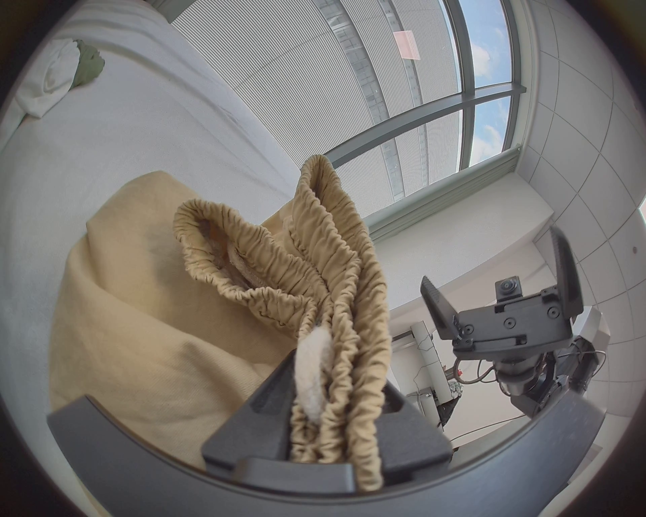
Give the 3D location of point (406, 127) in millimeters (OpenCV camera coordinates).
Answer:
(606, -961, 1008)

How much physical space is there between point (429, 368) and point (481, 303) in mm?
993

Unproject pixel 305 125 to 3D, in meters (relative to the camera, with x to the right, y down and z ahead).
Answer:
(-0.116, -0.890, 0.979)

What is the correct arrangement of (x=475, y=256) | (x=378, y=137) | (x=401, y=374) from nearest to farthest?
(x=378, y=137) < (x=475, y=256) < (x=401, y=374)

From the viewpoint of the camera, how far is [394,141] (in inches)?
44.16

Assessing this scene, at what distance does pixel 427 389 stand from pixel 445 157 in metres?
2.661

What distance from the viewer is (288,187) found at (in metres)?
0.639

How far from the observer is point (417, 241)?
1745 mm

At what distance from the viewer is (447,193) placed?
153.7cm

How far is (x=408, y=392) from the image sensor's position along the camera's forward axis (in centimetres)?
179.9

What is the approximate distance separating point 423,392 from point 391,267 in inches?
65.99

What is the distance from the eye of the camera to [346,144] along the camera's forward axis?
114.4cm

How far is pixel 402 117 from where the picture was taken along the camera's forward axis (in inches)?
39.66

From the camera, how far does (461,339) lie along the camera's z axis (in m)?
0.121

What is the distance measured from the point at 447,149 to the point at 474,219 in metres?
0.846

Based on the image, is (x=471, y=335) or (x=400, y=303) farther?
(x=400, y=303)

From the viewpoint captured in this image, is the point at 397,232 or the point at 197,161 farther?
the point at 397,232

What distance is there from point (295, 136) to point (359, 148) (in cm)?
45.5

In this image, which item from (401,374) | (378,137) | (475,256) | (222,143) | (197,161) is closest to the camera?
(197,161)

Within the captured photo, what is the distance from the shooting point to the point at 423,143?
117.2cm

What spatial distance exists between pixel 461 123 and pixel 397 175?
818 mm

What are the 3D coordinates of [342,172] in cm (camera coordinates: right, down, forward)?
(14.8, -66.7, 125.5)

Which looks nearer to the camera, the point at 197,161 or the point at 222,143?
the point at 197,161
